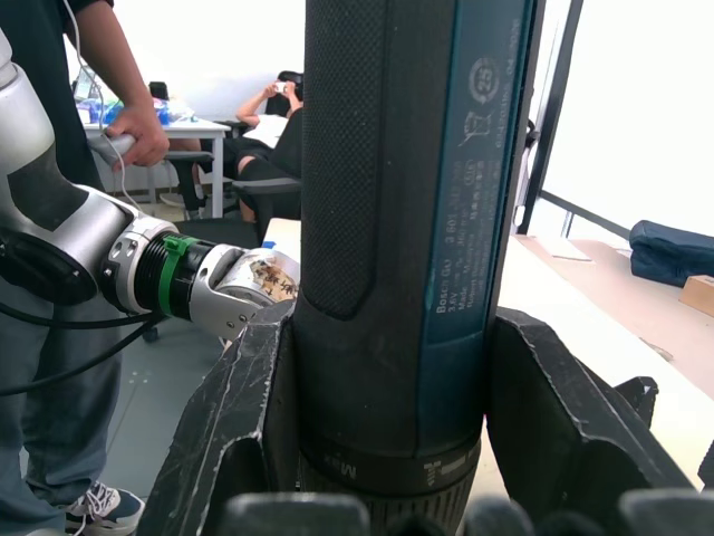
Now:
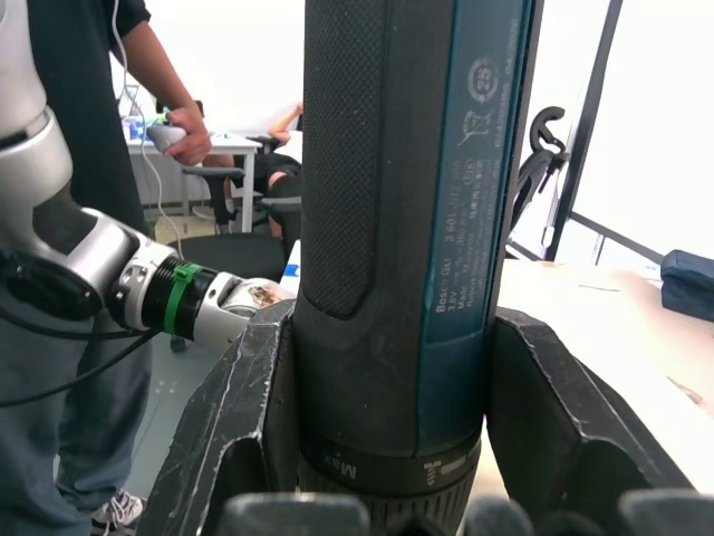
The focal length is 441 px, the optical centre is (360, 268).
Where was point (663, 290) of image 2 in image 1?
[632, 259]
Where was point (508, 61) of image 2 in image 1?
on the gripper
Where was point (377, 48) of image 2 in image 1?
on the gripper
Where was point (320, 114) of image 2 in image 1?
on the gripper
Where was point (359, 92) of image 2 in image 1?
on the gripper
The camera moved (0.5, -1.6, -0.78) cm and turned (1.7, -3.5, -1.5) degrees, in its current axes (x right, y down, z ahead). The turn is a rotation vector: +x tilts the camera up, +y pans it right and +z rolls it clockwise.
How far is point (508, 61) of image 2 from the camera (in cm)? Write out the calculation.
In image 1: it moves with the camera, so can't triangulate
Depth by eye ≈ 6.0 cm
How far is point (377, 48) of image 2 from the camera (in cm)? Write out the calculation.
In image 1: it moves with the camera, so can't triangulate
Depth by eye ≈ 5.8 cm
